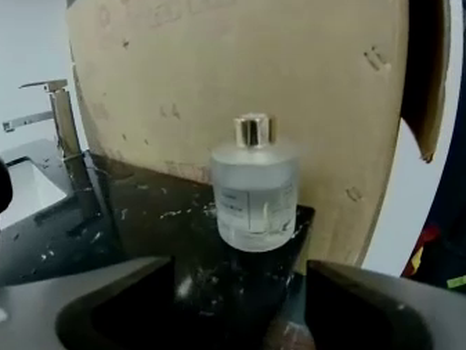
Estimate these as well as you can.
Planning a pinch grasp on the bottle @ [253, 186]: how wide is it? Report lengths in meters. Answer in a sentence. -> A gripper closing on the bottle @ [253, 186] needs an opening of about 0.06 meters.
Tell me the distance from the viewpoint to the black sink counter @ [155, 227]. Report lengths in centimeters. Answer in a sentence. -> The black sink counter @ [155, 227] has a depth from the camera of 19 centimeters.
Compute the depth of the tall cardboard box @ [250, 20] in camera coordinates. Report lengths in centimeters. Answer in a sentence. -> From the lens, the tall cardboard box @ [250, 20] is about 16 centimeters away.
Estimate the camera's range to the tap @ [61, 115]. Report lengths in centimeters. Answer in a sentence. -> Measured from the camera, the tap @ [61, 115] is 35 centimeters away.
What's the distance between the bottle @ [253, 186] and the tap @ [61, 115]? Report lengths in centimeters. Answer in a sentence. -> Measured point to point, the bottle @ [253, 186] and the tap @ [61, 115] are 45 centimeters apart.
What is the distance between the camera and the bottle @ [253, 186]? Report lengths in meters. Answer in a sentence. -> The distance from the camera to the bottle @ [253, 186] is 0.13 meters.
